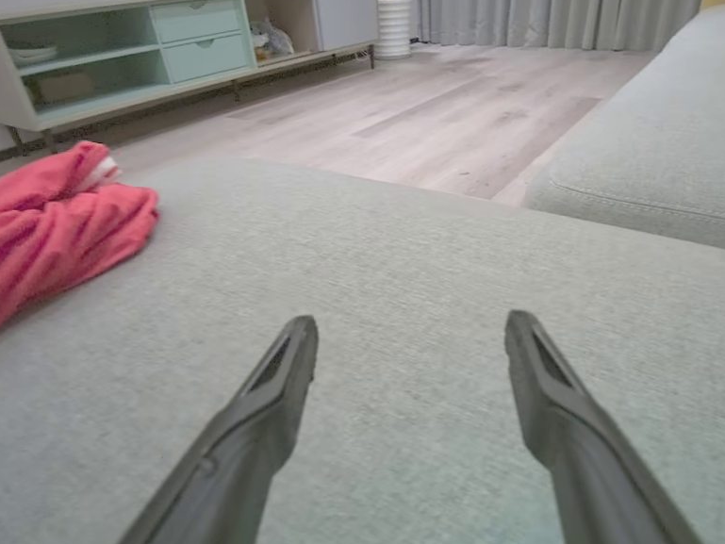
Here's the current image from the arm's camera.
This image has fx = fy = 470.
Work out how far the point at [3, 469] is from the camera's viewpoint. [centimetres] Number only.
19.1
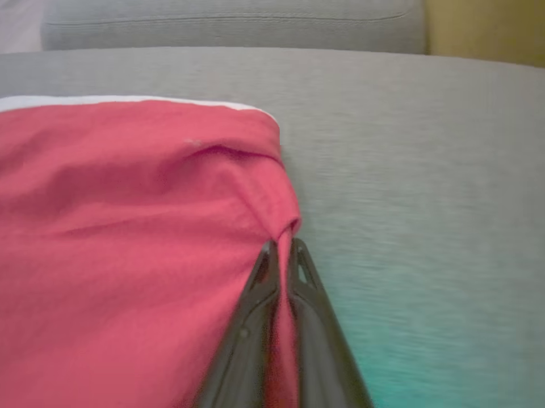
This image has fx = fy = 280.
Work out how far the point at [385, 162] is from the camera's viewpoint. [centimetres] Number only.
16.6
